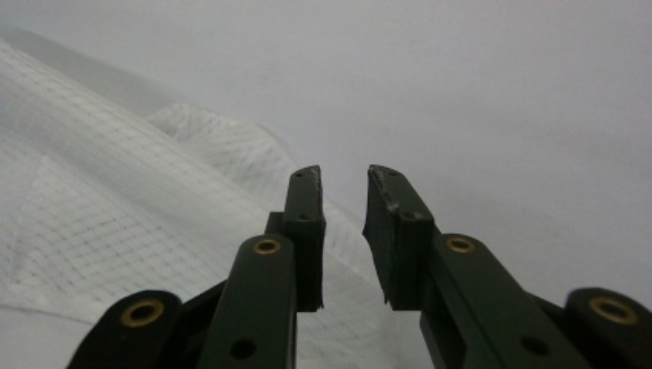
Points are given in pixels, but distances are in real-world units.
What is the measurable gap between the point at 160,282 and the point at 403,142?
5.76 inches

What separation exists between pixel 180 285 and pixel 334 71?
158mm

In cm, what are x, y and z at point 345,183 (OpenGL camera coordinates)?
(1.1, 0.0, -18.0)

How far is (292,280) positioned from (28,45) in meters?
0.411

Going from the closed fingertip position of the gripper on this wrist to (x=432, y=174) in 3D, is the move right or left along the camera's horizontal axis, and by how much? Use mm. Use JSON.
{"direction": "right", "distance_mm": 47}

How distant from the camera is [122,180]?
0.178 metres

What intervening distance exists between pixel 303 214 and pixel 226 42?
230mm

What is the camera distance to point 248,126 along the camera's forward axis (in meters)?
0.210

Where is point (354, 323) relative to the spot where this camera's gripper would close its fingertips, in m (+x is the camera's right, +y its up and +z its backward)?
(0.002, -0.045, -0.010)

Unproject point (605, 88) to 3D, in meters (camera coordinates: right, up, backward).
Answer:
(0.149, 0.051, -0.176)

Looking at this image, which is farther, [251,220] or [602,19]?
[602,19]

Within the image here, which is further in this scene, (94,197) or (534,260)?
(94,197)

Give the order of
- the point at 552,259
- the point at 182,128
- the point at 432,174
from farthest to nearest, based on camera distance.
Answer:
1. the point at 182,128
2. the point at 432,174
3. the point at 552,259

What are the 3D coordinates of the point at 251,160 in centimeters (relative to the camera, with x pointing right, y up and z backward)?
(-4.2, 1.3, -19.0)

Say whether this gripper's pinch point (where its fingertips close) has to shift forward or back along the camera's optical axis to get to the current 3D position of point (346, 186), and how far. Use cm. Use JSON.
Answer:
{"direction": "forward", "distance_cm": 6.6}

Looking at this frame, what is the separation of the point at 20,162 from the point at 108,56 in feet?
0.406

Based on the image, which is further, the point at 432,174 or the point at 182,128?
the point at 182,128

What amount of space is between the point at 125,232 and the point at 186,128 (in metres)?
0.074

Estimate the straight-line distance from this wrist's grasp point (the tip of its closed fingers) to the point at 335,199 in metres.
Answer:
0.064

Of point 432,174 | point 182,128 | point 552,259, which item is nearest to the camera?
point 552,259

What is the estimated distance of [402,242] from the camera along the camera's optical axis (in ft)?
0.250

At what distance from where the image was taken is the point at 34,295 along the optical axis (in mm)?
179

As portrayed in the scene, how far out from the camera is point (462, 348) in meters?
0.063

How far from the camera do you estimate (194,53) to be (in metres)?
0.263

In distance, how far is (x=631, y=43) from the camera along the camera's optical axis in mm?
186

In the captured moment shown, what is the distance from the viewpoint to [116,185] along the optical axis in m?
0.181

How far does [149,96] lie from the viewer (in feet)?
0.814
